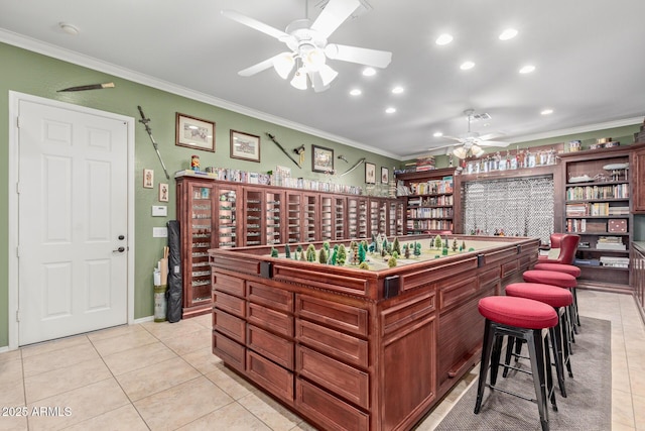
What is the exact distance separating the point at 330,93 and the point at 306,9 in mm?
1803

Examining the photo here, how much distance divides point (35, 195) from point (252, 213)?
257cm

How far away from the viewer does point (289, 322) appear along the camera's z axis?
2016mm

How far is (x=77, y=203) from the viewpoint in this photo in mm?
3496

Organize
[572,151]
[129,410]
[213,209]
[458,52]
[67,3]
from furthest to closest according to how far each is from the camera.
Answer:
[572,151]
[213,209]
[458,52]
[67,3]
[129,410]

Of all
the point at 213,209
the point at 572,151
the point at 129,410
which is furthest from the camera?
the point at 572,151

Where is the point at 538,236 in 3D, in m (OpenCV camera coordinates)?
(4.58, 0.45, 6.39)

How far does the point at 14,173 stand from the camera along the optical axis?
3.11 meters

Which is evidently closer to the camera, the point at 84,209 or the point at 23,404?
the point at 23,404

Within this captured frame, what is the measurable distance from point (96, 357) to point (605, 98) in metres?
7.44

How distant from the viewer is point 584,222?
5789 millimetres

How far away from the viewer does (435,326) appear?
6.64 ft

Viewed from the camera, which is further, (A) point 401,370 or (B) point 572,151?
(B) point 572,151

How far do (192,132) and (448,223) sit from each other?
625 centimetres

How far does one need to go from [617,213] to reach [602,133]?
5.28 feet

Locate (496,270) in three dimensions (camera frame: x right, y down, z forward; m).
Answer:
(1.70, 0.53, 2.95)

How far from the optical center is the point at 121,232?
3.81m

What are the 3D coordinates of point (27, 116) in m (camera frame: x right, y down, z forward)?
(-3.11, -1.04, 3.19)

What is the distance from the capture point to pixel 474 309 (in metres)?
2.62

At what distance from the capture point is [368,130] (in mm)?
6410

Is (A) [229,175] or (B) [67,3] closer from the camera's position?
(B) [67,3]

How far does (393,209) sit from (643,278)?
186 inches

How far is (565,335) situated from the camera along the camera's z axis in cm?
258
